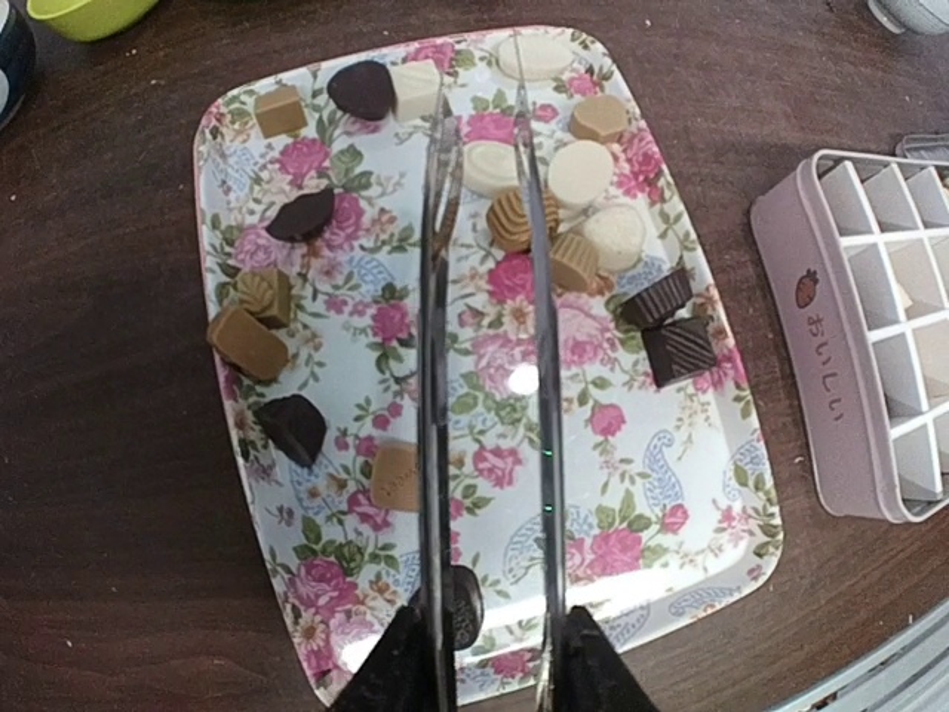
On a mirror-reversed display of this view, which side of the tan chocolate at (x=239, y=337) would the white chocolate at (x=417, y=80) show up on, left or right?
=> Left
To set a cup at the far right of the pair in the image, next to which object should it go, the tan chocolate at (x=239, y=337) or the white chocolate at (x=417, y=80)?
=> The white chocolate
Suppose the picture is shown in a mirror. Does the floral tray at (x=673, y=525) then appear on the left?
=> Yes
